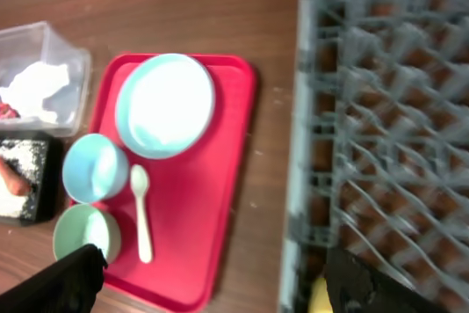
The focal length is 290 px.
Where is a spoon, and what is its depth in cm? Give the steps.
Location: (140, 178)
Endpoints: (138, 165), (143, 262)
Size in pixels = sqrt((143 - 138)^2 + (262 - 165)^2) = 97 px
Real size ≈ 15.7 cm
Distance = focal length * real size / size in pixels = 290 * 15.7 / 97 = 46.9 cm
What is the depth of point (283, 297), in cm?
29.5
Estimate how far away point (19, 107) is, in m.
0.594
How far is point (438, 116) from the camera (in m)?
0.354
